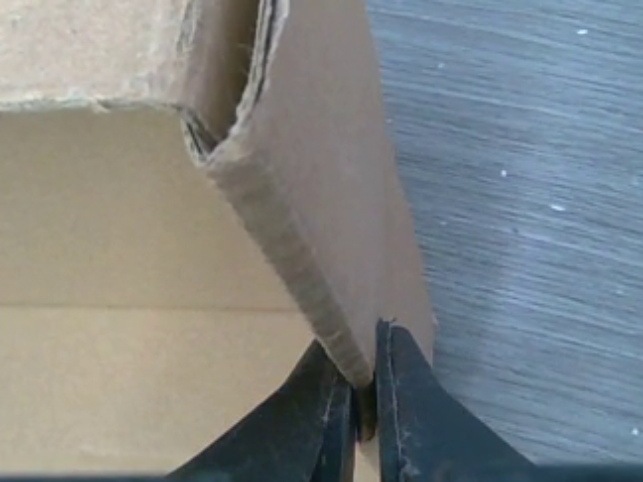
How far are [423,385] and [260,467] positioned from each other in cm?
3.3

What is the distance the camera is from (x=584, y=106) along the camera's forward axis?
0.861 feet

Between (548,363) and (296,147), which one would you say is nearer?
(296,147)

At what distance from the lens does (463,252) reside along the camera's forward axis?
0.855ft

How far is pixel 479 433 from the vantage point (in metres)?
0.090

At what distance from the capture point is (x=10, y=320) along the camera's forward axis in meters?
0.280

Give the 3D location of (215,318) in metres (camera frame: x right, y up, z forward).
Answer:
(-0.035, -0.026, 0.262)

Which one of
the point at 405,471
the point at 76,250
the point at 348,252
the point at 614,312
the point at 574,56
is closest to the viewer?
the point at 405,471

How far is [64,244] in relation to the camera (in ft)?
0.721

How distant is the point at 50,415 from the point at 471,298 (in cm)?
14.6

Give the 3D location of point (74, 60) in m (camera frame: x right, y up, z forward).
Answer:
(-0.024, 0.017, 0.076)

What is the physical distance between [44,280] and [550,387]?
16.4cm

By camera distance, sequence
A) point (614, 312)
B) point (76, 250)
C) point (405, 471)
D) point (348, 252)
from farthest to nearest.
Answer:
point (614, 312), point (76, 250), point (348, 252), point (405, 471)

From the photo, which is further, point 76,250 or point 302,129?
point 76,250

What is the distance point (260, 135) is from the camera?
71mm

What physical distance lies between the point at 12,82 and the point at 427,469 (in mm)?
56

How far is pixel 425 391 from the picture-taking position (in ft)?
0.346

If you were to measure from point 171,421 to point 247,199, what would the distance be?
0.199m

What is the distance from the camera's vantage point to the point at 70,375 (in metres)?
0.268

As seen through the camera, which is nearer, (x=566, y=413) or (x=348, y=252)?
(x=348, y=252)

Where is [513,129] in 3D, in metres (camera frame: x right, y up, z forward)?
(0.067, 0.038, 0.267)

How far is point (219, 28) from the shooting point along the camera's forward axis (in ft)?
0.256

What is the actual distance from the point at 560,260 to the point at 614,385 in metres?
0.043
